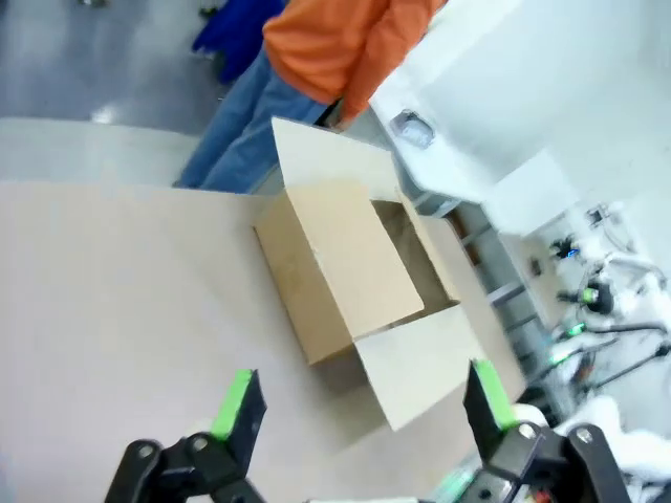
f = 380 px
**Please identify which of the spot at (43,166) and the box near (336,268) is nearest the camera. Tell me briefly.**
The box near (336,268) sits closer.

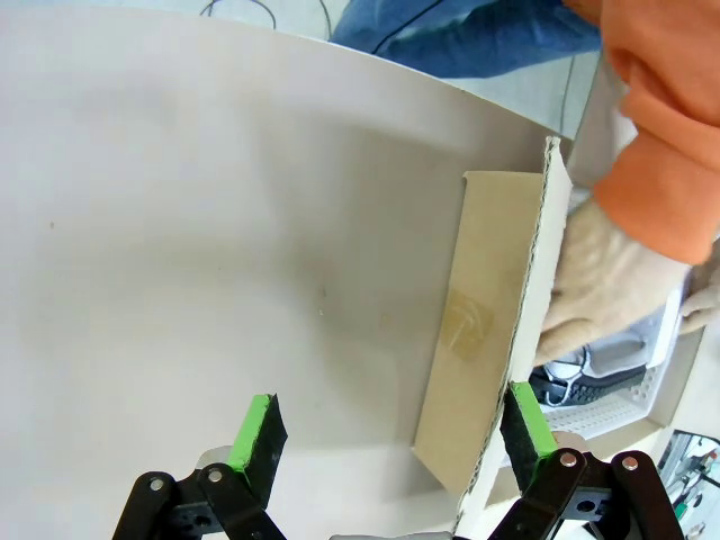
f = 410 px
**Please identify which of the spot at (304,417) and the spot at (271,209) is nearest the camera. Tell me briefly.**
The spot at (271,209) sits closer.

